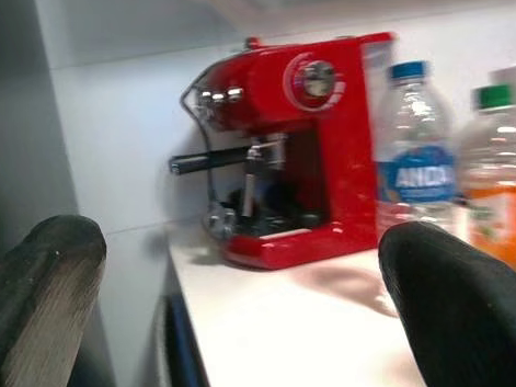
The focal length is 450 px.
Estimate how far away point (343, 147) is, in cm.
56.2
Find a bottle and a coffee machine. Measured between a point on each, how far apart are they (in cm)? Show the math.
Bottle: at (500, 184), depth ≈ 37.7 cm
Coffee machine: at (296, 99), depth ≈ 53.9 cm
Offset in the image plane ≈ 17.7 cm
Depth offset = 53.9 - 37.7 = 16.2 cm
Distance = sqrt(offset in the image plane^2 + depth offset^2) = sqrt(17.7^2 + 16.2^2) = 24.0 cm
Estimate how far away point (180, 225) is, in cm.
76.0
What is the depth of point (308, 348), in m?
0.35
